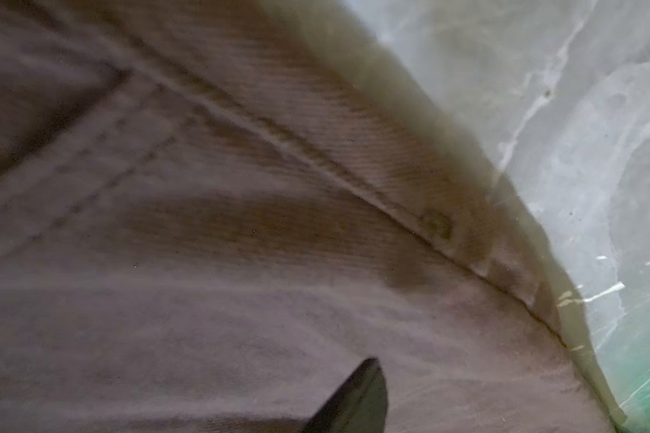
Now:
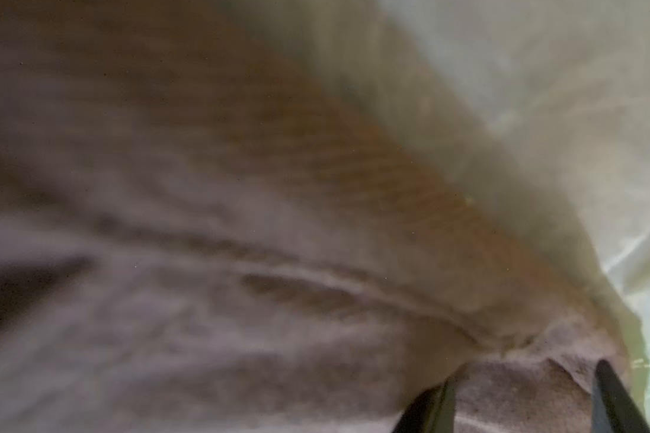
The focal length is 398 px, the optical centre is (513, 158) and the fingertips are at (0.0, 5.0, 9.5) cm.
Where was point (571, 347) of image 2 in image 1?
[493, 254]
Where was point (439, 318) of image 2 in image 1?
[358, 196]
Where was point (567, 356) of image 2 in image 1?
[495, 264]
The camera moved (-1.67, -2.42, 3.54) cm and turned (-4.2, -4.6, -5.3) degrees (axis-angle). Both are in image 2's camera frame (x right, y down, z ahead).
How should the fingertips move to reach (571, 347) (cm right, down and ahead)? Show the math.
In image 1: (493, 254)
Lens distortion: small
With the camera's turn undone = (493, 254) rotated by (4.2, 4.6, 5.3) degrees = (518, 223)
Parallax in y = 223 - 347 = -124 px
Pixels from centre = 223 - 158 = 65 px
Depth = (focal length × move down - pixels from centre × move ahead) / parallax = (398 × (-2.42) - 65 × 3.54) / (-124) = (-963.16 - 230.1) / (-124) = -1193.26 / (-124) = 9.6 cm
Right of the camera ≈ 1.4 cm
Down from the camera ≈ 4.3 cm
Offset = (right, down, depth) - fingertips = (1.4, 4.3, 9.6) - (0.0, 5.0, 9.5) = (1.4, -0.7, 0.1) cm
Between the fingers? yes
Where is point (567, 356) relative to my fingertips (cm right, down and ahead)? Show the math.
In image 1: (495, 264)
Lens distortion: small
With the camera's turn undone = (495, 264) rotated by (4.2, 4.6, 5.3) degrees = (519, 233)
Parallax in y = 233 - 356 = -123 px
Pixels from centre = 233 - 158 = 75 px
Depth = (focal length × move down - pixels from centre × move ahead) / parallax = (398 × (-2.42) - 75 × 3.54) / (-123) = (-963.16 - 265.5) / (-123) = -1228.66 / (-123) = 10.0 cm
Right of the camera ≈ 1.4 cm
Down from the camera ≈ 4.7 cm
Offset = (right, down, depth) - fingertips = (1.4, 4.7, 10.0) - (0.0, 5.0, 9.5) = (1.4, -0.3, 0.5) cm
Between the fingers? maybe
